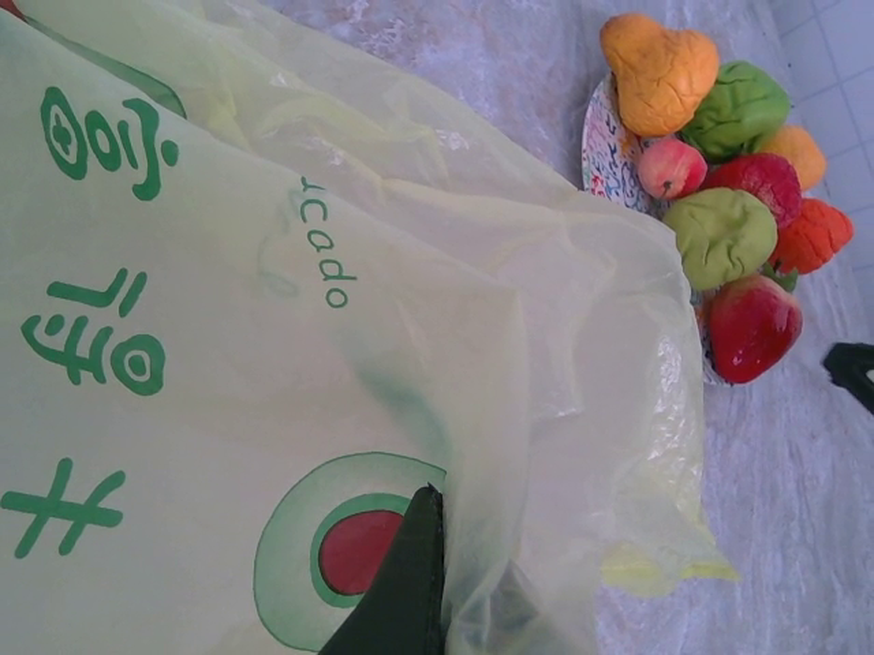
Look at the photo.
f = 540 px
**Which thirds line could the speckled plate located at x=611, y=149 reach without crossing the centre of the frame: left or right?**
right

**From which side should air be blown at the green fruit located at x=724, y=225 to move it toward the photo's middle, right or left?**
right

